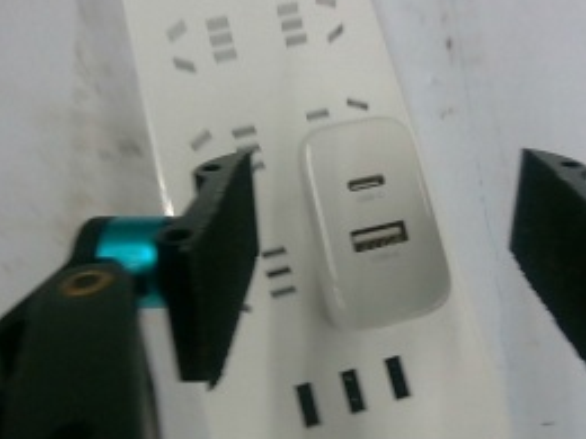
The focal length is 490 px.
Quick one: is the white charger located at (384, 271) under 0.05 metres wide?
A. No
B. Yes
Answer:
B
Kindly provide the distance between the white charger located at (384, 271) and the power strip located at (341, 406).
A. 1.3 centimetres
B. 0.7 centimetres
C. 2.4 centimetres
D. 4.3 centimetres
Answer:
D
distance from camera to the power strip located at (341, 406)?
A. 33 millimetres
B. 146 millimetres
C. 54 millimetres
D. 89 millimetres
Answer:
B
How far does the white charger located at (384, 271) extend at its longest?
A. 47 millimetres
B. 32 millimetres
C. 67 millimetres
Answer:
C
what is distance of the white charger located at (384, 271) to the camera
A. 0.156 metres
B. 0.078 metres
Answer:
A
